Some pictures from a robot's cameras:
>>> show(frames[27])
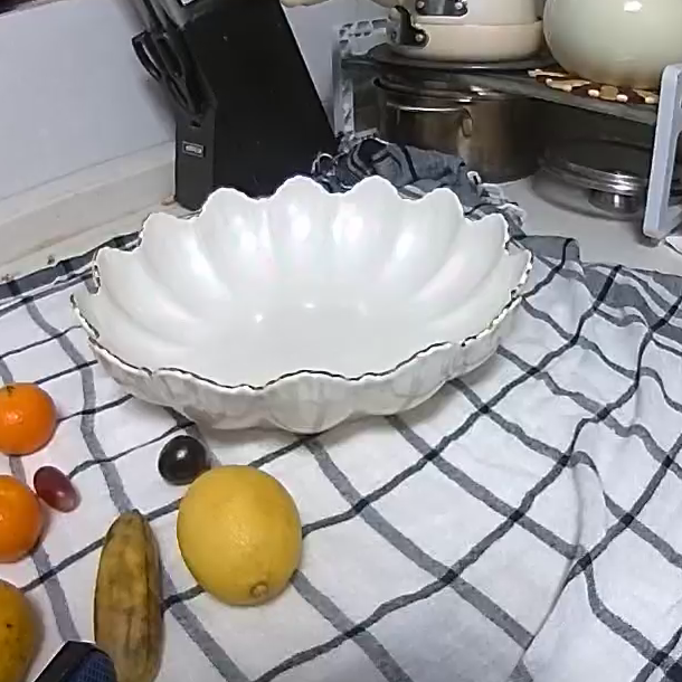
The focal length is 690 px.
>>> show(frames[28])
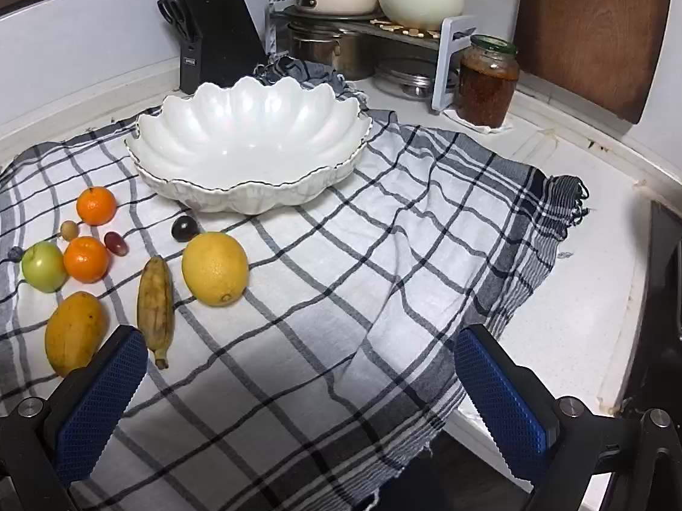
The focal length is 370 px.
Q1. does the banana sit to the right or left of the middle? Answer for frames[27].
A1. left

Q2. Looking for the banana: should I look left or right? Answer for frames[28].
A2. left

